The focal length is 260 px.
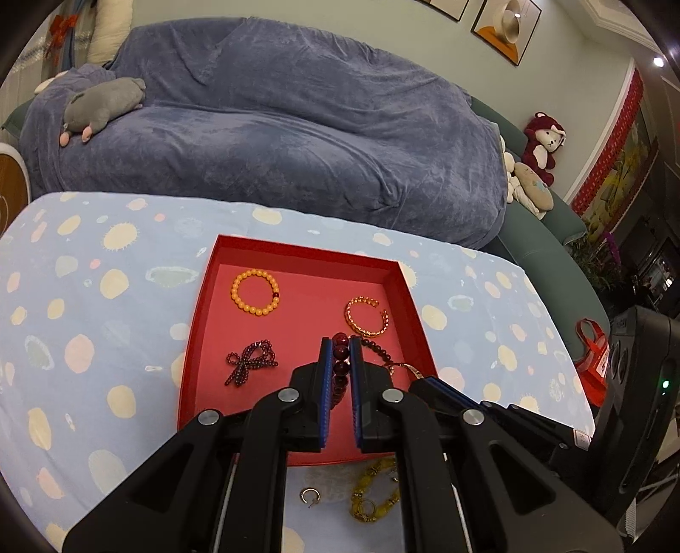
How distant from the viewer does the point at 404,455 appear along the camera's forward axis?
0.178ft

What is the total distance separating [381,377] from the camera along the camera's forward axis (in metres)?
0.09

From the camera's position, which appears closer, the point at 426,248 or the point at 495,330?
the point at 495,330

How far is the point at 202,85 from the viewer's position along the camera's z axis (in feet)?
2.75

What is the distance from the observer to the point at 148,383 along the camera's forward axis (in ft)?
0.61

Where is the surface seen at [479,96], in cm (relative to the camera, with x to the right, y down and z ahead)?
(98.3, -127.3, 133.3)

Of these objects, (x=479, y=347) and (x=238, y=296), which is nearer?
(x=238, y=296)

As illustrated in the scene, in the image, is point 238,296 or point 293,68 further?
point 293,68

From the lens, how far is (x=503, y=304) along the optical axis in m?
0.47

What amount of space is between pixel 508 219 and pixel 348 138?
879 millimetres

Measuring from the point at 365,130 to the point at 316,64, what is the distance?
0.41 metres

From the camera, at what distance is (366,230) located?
48.0cm

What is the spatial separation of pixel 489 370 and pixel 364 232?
32.1cm

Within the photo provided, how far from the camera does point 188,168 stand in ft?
2.19

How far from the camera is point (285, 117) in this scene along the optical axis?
939mm

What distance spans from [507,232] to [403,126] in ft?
2.35

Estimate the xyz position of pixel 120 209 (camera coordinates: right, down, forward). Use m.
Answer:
(-0.374, -0.113, 0.316)

